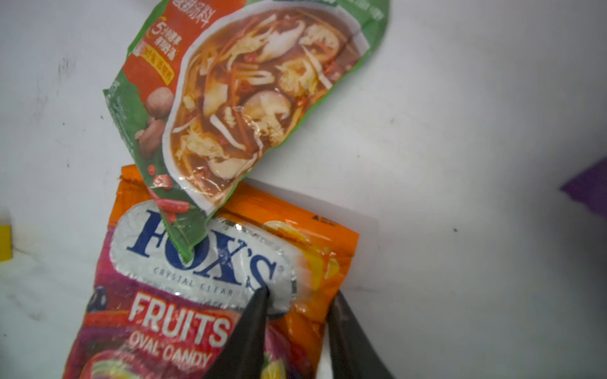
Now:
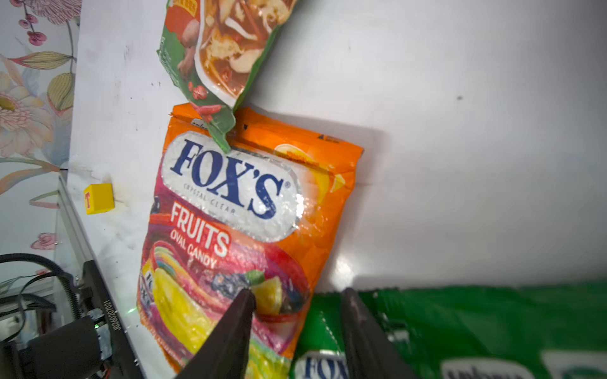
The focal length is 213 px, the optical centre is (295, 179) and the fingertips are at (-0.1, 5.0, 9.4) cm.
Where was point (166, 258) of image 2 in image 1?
[117, 375]
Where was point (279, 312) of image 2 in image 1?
out of view
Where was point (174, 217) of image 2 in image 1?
[135, 313]
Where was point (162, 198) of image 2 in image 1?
[112, 289]
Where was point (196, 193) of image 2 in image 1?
[176, 279]
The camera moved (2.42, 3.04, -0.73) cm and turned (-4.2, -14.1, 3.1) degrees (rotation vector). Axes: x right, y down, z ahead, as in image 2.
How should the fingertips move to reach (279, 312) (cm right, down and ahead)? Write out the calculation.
Match in image 1: out of view, so can't triangulate
Estimated depth ≈ 9.1 cm
Right of the camera ≈ -0.7 cm
Down from the camera ≈ 5.4 cm
From the fingertips = (right, down, depth) - fingertips = (-0.7, 5.4, 9.1) - (-0.1, 5.0, 9.4) = (-0.6, 0.4, -0.3) cm
If I closed now, would that point be between the fingertips? yes
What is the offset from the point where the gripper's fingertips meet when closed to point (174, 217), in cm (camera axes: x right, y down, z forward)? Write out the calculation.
Match in image 1: (135, 313)
Lens distortion: small
Corrected for the turn = (135, 313) rotated by (4.2, 14.1, -3.1) degrees = (215, 283)
Disparity in y = 283 - 217 = 66 px
Pixels from centre = 283 - 179 = 104 px
Depth = (focal length · move down - pixels from centre · move ahead) / disparity = (213 · 3.04 - 104 · (-0.73)) / 66 = (647.52 - (-75.92)) / 66 = 723.44 / 66 = 11.0 cm
Right of the camera = (x - centre x) · depth / focal length = (174 - 295) · 11.0 / 213 = -6.2 cm
Down from the camera = (y - centre y) · depth / focal length = (217 - 179) · 11.0 / 213 = 2.0 cm
From the fingertips = (right, down, depth) - fingertips = (-6.2, 2.0, 11.0) - (-0.1, 5.0, 9.4) = (-6.1, -3.0, 1.6) cm
If I closed now, would that point be between the fingertips? no
